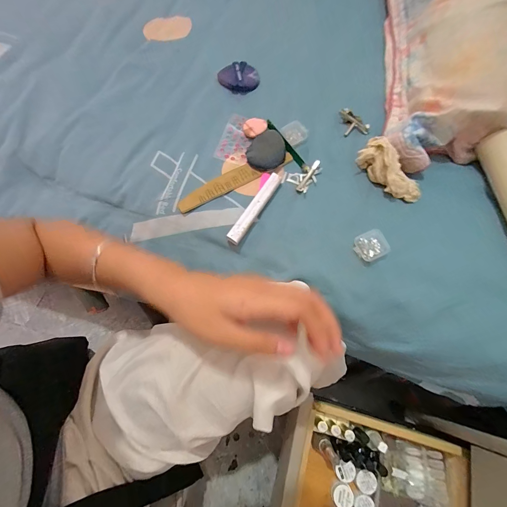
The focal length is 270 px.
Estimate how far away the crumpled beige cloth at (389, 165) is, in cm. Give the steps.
Edges: (368, 141), (416, 201)
Real span ≈ 10.5 cm
Span in the image = sqrt((416 - 368)^2 + (201 - 141)^2) = 77 px
Distance from the camera = focal length * real span / span in the image = 270 * 10.5 / 77 = 36.8 cm
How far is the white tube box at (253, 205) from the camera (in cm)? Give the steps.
Edges: (282, 170), (230, 243)
Real span ≈ 12.0 cm
Span in the image = sqrt((282 - 230)^2 + (243 - 170)^2) = 90 px
Distance from the camera = focal length * real span / span in the image = 270 * 12.0 / 90 = 36.0 cm
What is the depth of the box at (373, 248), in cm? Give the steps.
Edges: (355, 253), (386, 239)
Real span ≈ 4.3 cm
Span in the image = sqrt((386 - 355)^2 + (253 - 239)^2) = 34 px
Distance from the camera = focal length * real span / span in the image = 270 * 4.3 / 34 = 34.1 cm
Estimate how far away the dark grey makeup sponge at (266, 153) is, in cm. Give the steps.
Edges: (267, 129), (267, 171)
Real span ≈ 6.2 cm
Span in the image = 171 - 129 = 42 px
Distance from the camera = focal length * real span / span in the image = 270 * 6.2 / 42 = 39.9 cm
